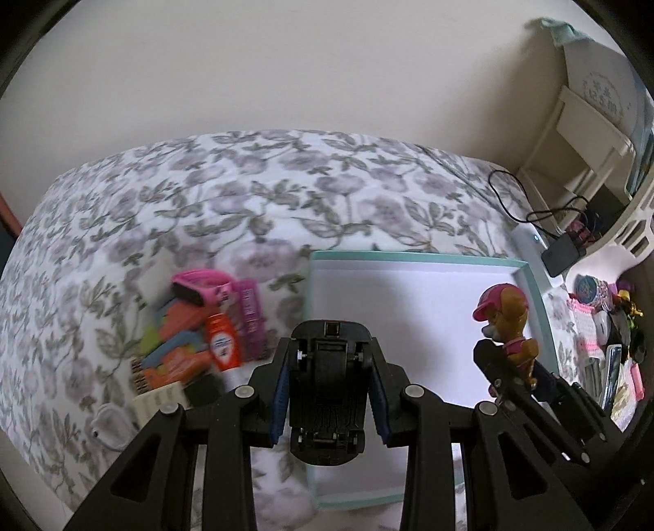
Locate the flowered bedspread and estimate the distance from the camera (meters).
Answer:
[286,196], 0.314 meters

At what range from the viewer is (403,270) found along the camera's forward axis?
0.886 ft

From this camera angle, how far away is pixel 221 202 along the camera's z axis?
1.000 ft

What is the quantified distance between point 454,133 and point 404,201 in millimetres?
283

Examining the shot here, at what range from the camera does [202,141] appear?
15.24 inches

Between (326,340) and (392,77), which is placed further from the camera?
(392,77)

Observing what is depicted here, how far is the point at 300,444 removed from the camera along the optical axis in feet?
0.301

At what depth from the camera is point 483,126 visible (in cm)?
39.3

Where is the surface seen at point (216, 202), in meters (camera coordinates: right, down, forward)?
(-0.149, -0.105, 0.305)

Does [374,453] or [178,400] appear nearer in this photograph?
[178,400]

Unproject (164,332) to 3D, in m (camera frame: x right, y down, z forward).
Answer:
(-0.155, 0.050, 0.203)

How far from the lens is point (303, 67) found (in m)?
0.325

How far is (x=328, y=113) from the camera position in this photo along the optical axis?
1.328 feet

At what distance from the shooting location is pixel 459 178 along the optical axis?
14.96 inches

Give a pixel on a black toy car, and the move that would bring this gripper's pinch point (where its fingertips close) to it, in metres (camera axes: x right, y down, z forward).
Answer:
(329,380), offset (0.002, 0.006, -0.034)

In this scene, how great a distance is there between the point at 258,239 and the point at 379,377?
233 millimetres

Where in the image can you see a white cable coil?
(108, 421)

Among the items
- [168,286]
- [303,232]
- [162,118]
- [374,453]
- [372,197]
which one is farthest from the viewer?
[162,118]

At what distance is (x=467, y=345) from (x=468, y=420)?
20.1 centimetres

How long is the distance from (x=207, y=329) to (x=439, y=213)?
0.324 meters
